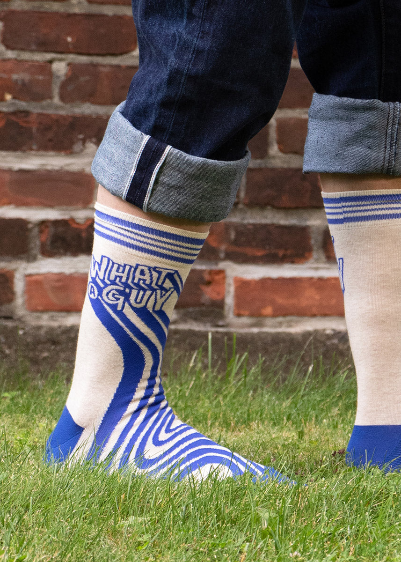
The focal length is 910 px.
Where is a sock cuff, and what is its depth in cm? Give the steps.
Location: (149, 224)
Endpoints: (95, 209), (205, 239)
Span in pixels = √((205 - 95)² + (239 - 209)²) = 114 px
Real span ≈ 12.6 cm
Depth = focal length × real span / span in pixels = 910 × 12.6 / 114 = 100.6 cm
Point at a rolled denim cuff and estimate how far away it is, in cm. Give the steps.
Location: (164, 174)
Endpoints: (98, 150), (233, 199)
Span in pixels = √((233 - 98)² + (199 - 150)²) = 144 px
Real span ≈ 15.5 cm
Depth = focal length × real span / span in pixels = 910 × 15.5 / 144 = 98.0 cm
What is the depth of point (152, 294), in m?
1.033
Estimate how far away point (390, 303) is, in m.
1.084
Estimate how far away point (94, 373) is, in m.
1.055
